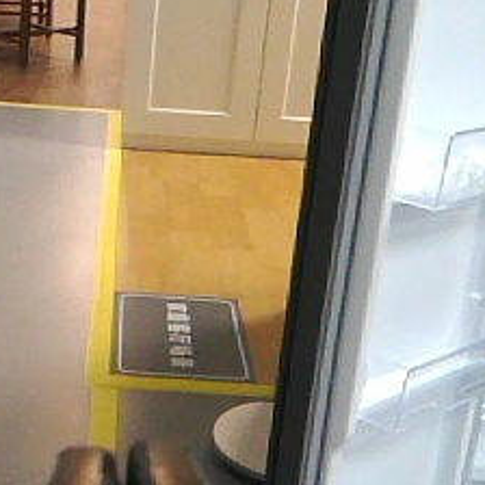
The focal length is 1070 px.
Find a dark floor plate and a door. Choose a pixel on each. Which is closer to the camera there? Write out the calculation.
Dark floor plate: at (185, 336), depth ≈ 236.0 cm
Door: at (405, 334), depth ≈ 128.0 cm
Compare the depths: 128.0 < 236.0
Closer: door
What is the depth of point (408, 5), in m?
1.05
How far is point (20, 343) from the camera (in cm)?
227.8
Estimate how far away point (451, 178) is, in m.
1.10
